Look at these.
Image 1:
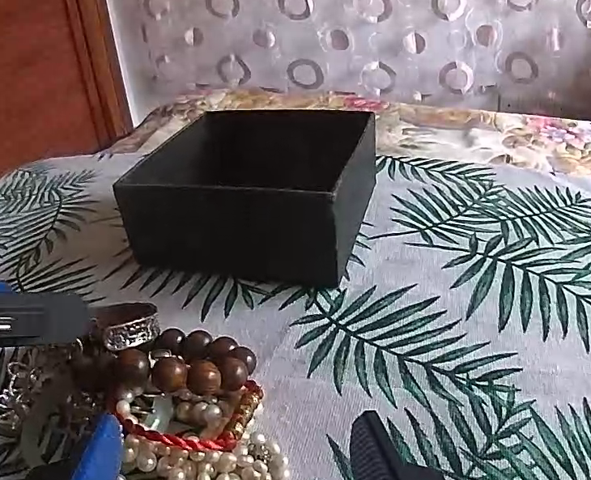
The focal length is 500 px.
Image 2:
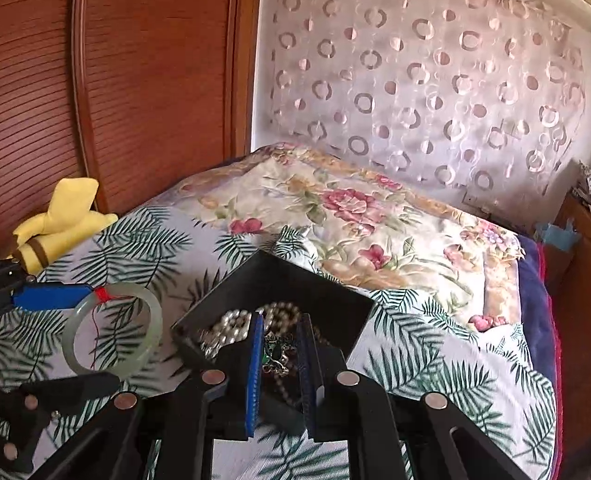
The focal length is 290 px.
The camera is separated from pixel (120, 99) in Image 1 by 232.5cm.
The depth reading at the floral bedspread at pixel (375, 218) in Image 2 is 104.2cm.
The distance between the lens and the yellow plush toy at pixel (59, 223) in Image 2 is 47.9cm.
